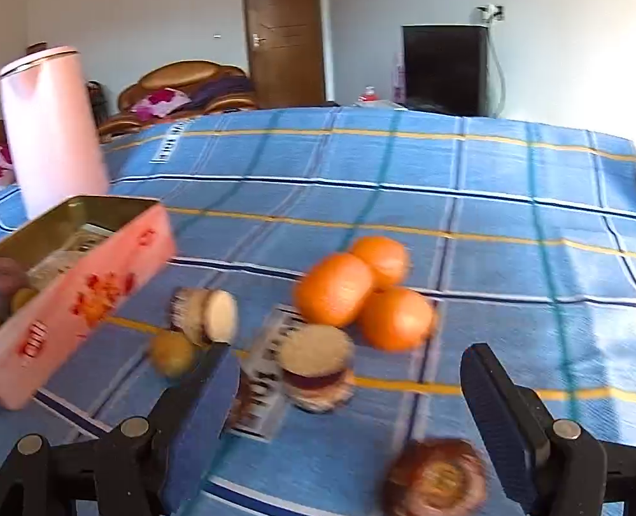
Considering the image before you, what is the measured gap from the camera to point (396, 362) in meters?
0.199

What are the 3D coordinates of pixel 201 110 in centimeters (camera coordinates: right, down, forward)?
(-104.3, -128.4, 316.8)

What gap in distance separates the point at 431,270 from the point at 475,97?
147.2cm

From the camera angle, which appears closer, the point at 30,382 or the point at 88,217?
the point at 30,382

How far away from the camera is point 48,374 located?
0.661ft

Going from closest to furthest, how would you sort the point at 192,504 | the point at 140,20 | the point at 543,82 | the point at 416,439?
1. the point at 192,504
2. the point at 416,439
3. the point at 543,82
4. the point at 140,20

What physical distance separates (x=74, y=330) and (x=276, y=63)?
445.8cm

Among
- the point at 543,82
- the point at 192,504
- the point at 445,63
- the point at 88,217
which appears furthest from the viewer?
the point at 445,63

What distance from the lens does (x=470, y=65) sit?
1.409 meters

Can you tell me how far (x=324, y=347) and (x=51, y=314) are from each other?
174 mm

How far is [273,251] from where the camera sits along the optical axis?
0.304 metres

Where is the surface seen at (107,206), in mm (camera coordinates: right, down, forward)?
(-206, -48, 340)

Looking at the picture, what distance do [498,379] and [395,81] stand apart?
2.811 meters

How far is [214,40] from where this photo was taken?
144.91 inches

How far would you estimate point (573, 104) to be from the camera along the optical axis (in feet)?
3.638

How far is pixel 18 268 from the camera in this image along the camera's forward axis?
0.255 m

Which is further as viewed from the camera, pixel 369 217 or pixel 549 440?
pixel 369 217

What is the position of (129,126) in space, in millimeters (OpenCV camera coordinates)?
(-1700, -1145, 3065)

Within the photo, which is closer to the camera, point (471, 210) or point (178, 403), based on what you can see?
point (178, 403)

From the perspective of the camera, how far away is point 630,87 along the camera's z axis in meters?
0.836

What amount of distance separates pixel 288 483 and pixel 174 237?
257 millimetres

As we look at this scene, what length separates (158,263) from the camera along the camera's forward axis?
29.7 centimetres

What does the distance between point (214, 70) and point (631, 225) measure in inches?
154.18
